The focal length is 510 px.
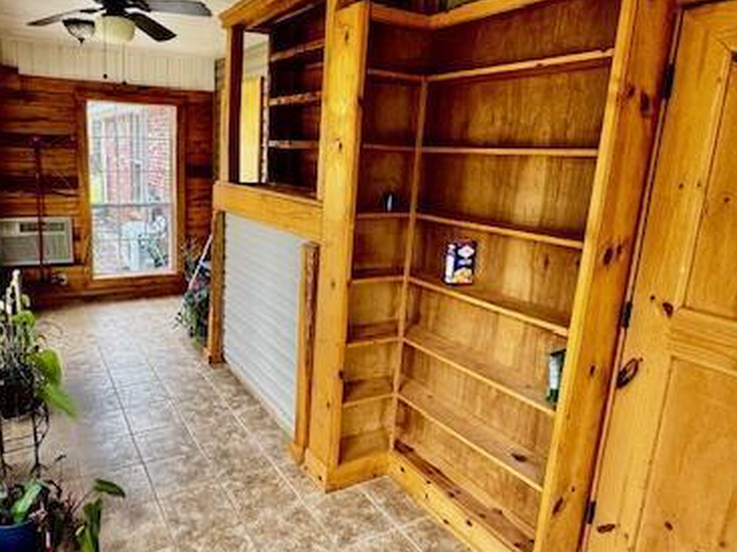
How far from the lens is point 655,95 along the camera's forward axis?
73.0 inches

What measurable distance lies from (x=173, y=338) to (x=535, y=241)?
10.9ft

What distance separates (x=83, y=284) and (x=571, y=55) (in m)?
5.05

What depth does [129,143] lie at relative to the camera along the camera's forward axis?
17.1 feet

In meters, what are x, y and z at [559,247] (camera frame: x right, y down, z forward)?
(0.74, -0.12, 2.24)

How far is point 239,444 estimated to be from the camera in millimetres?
2953

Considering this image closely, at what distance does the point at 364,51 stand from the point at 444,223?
2.94 ft

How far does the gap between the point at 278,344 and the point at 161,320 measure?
7.33ft

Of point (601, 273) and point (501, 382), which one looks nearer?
point (601, 273)

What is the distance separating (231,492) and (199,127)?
13.9ft

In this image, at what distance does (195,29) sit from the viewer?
12.9 feet

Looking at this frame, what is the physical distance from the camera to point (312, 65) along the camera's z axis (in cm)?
311

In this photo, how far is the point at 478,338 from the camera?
2551mm

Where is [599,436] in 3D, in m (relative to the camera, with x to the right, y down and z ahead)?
(0.84, 0.60, 2.16)

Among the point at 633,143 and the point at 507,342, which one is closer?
the point at 633,143

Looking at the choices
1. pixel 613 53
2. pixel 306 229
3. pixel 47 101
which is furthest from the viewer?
pixel 47 101

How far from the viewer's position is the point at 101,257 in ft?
17.3

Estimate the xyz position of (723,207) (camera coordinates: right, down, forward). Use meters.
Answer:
(1.07, -0.22, 1.81)

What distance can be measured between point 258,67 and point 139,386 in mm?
3009

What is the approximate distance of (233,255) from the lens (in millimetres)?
3550

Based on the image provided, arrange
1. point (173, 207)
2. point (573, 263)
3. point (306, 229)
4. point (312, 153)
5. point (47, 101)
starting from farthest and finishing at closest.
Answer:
point (173, 207), point (47, 101), point (312, 153), point (306, 229), point (573, 263)

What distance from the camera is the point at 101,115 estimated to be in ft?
16.3
